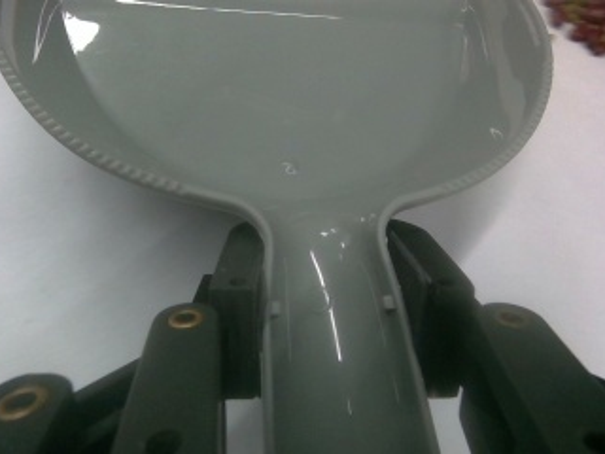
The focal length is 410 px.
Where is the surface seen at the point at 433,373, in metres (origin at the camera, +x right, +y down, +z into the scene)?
(0.024, 0.027, 0.077)

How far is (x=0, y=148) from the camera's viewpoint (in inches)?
5.72

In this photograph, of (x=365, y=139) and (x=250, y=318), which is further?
(x=365, y=139)

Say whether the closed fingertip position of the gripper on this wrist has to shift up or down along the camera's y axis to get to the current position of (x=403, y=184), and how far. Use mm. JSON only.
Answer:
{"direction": "up", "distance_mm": 19}

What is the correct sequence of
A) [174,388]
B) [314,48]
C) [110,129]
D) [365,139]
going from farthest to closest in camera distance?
[314,48], [365,139], [110,129], [174,388]

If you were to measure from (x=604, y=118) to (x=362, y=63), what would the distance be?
0.13 metres

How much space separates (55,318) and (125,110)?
0.07m

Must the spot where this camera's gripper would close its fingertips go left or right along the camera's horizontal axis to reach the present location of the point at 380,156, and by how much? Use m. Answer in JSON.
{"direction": "right", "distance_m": 0.020}

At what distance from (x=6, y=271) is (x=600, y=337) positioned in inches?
8.03

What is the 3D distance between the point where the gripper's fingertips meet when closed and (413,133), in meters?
0.06

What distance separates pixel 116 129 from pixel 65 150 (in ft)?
0.17

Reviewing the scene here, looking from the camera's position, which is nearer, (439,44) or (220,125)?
(220,125)

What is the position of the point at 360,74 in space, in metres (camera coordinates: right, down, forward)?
(0.022, -0.058, 0.157)

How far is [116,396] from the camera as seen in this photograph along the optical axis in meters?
0.06

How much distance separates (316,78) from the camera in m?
0.15

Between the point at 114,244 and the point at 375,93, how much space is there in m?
0.11

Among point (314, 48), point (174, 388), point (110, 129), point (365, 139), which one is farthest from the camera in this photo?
point (314, 48)

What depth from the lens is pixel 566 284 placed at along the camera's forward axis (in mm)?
158

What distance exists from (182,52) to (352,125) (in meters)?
0.07

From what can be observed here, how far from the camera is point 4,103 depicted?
154 millimetres

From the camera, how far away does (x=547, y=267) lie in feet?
0.53

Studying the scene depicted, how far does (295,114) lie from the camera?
0.14 metres

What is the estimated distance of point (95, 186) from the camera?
0.474ft

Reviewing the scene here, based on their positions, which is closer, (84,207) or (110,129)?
(110,129)

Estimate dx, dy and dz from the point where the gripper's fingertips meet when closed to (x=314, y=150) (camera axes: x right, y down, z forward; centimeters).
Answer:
(-0.1, -3.2, 1.8)

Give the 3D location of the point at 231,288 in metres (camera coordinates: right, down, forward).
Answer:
(-0.013, 0.011, 0.072)

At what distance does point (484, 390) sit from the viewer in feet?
0.21
